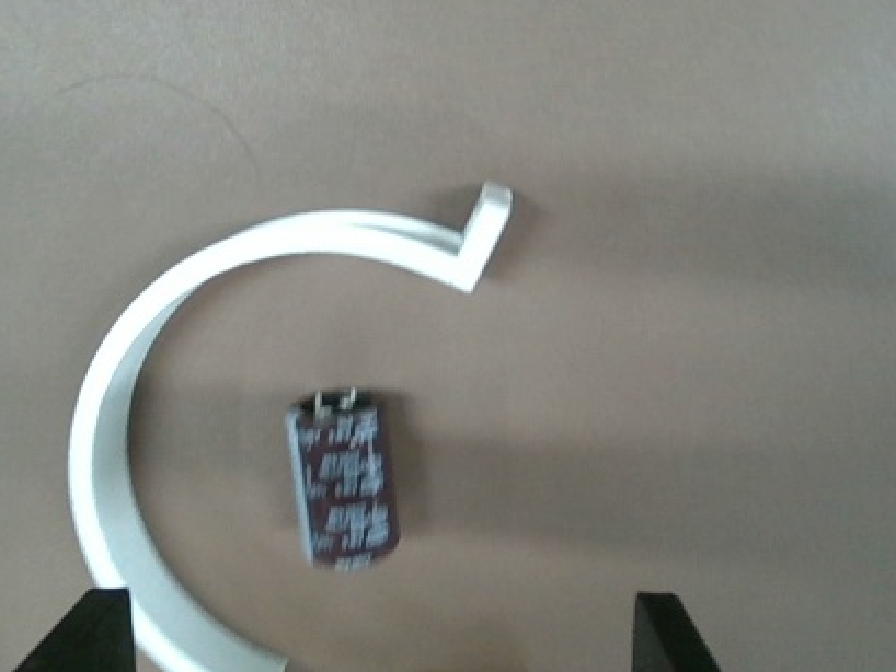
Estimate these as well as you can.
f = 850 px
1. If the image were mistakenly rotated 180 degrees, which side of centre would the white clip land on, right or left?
Right.
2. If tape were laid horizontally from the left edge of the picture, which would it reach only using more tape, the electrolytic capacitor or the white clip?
The electrolytic capacitor.
